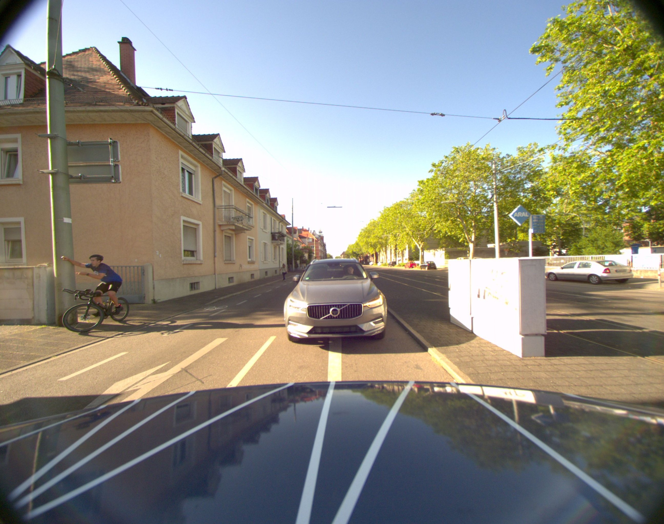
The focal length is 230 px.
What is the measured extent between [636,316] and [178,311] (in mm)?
13612

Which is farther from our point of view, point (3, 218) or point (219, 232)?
point (219, 232)

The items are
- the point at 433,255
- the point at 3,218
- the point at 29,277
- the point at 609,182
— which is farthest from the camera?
the point at 433,255

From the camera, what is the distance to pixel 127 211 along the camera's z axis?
920 cm

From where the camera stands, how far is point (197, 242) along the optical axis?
12493mm

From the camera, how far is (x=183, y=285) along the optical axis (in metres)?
11.1

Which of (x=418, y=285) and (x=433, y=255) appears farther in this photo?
(x=433, y=255)

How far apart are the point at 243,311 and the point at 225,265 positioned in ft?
26.3

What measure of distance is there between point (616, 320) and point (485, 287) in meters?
4.49

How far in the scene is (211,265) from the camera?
540 inches

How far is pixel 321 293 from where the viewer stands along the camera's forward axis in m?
4.62

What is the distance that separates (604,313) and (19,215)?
20.1m

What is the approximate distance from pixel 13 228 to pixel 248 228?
10.1 metres

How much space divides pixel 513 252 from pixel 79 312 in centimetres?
5500

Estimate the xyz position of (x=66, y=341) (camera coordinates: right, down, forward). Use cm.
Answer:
(-609, 175, 533)

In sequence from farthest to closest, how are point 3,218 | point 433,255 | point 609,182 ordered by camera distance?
point 433,255 → point 609,182 → point 3,218

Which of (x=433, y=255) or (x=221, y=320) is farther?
(x=433, y=255)

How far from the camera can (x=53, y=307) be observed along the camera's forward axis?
578 cm

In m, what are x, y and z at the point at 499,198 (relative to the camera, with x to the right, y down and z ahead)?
(21.69, -8.65, 30.35)

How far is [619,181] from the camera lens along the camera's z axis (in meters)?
12.1

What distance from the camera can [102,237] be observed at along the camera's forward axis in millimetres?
9215

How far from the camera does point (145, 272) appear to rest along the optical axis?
9010 millimetres

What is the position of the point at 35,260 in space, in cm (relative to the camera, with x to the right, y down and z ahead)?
(-1180, -18, 926)
